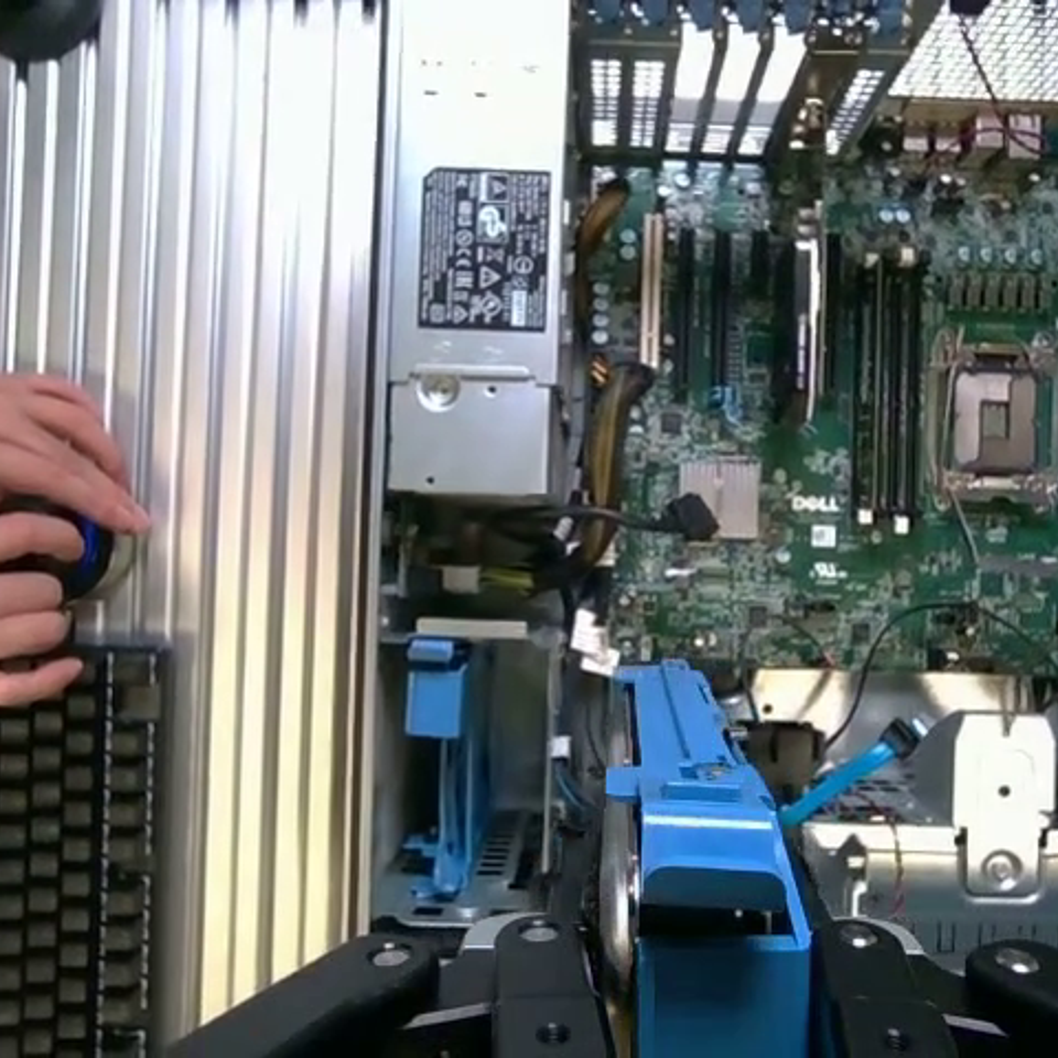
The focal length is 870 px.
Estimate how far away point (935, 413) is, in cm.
49.1
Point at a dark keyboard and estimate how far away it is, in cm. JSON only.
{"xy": [40, 827], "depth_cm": 46.9}
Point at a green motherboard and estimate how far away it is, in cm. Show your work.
Pixel: (898, 351)
Edge pixels: (871, 162), (871, 642)
Apparent size = 642 − 162 = 480 px
Actual size ≈ 27.4 cm
Distance from the camera = focal length × actual size ÷ apparent size = 870 × 27.4 ÷ 480 = 49.7 cm
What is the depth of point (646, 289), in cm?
47.7
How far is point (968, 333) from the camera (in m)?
0.492
